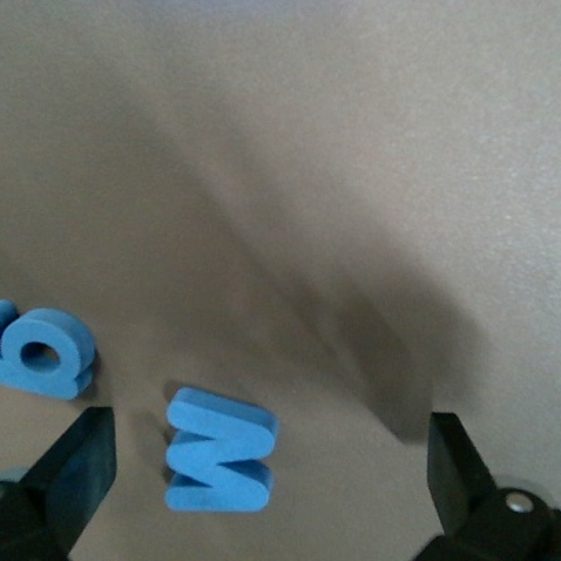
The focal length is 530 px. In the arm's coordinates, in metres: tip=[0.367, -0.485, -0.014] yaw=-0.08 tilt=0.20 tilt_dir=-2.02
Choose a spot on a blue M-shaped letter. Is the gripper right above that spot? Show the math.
Blue M-shaped letter: at (222, 468)
Where the gripper would land: (273, 438)
Error right in the picture ≈ -0.014 m
Error up in the picture ≈ -0.003 m
Picture right, in the arm's axes = (cos(yaw), sin(yaw)) = (cos(-0.08), sin(-0.08)) = (0.997, -0.080)
Picture up, in the arm's axes = (-sin(yaw), cos(yaw)) = (0.080, 0.997)
Move = error right * picture right + error up * picture up = -0.014 * (0.997, -0.080) + (-0.003) * (0.080, 0.997) = (-0.014, -0.002) m
Goal = tip + move = (0.367, -0.485) + (-0.014, -0.002) = (0.353, -0.487) m
Distance to move = sqrt((-0.014)^2 + (-0.002)^2) = 0.014 m
Lined up (within 0.02 m)? 0.014 < 0.02, so yes
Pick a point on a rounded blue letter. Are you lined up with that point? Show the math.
Rounded blue letter: at (32, 349)
Where the gripper would land: (273, 438)
Error right in the picture ≈ -0.069 m
Error up in the picture ≈ 0.033 m
Picture right, in the arm's axes = (cos(yaw), sin(yaw)) = (cos(-0.08), sin(-0.08)) = (0.997, -0.080)
Picture up, in the arm's axes = (-sin(yaw), cos(yaw)) = (0.080, 0.997)
Move = error right * picture right + error up * picture up = -0.069 * (0.997, -0.080) + 0.033 * (0.080, 0.997) = (-0.066, 0.038) m
Goal = tip + move = (0.367, -0.485) + (-0.066, 0.038) = (0.301, -0.447) m
Distance to move = sqrt((-0.066)^2 + 0.038^2) = 0.076 m
Lined up (within 0.02 m)? 0.076 >= 0.02, so no
